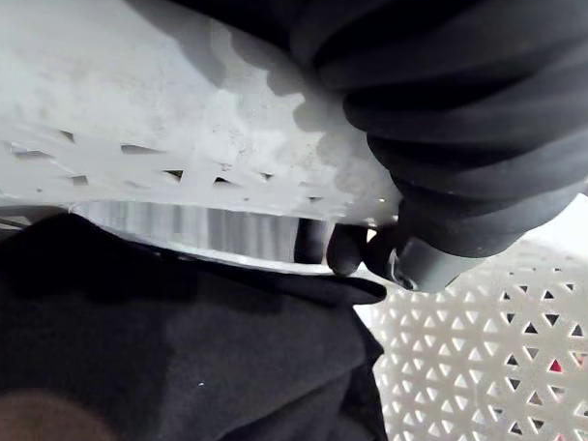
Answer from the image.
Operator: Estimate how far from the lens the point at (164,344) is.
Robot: 93 millimetres
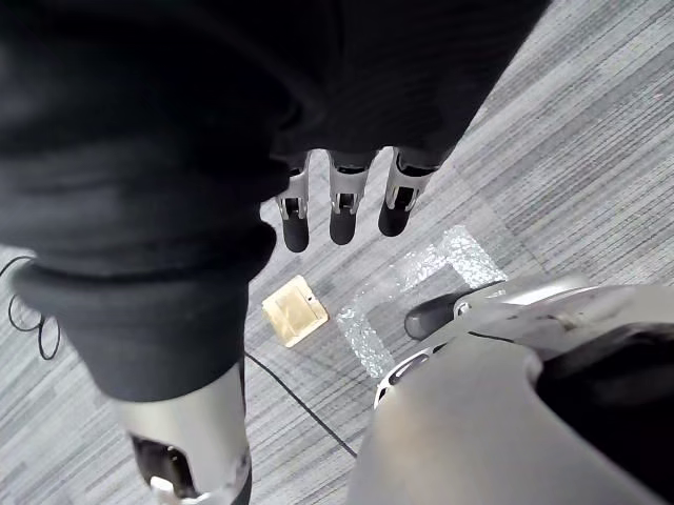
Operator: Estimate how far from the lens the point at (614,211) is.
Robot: 514 millimetres
